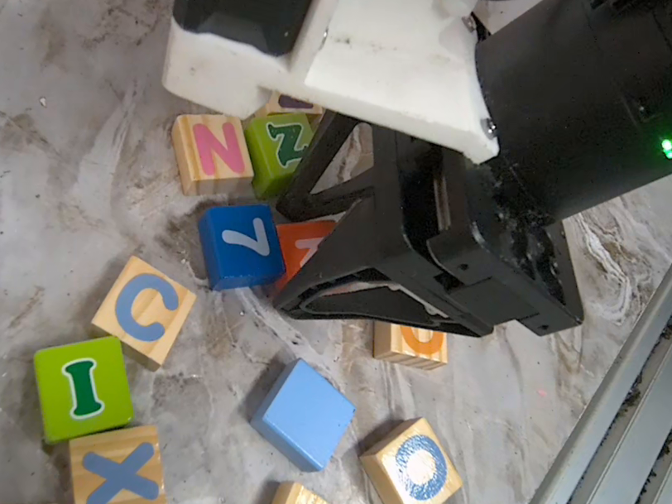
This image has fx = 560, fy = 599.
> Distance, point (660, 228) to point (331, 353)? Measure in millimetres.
255 millimetres
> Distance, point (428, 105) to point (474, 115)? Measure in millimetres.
13 millimetres
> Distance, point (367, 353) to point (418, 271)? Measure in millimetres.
95 millimetres
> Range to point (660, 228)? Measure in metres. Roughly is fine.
Approximately 0.39 metres.
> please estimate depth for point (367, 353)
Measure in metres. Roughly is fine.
Close to 0.26 metres.
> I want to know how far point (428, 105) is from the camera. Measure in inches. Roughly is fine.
Approximately 6 inches.
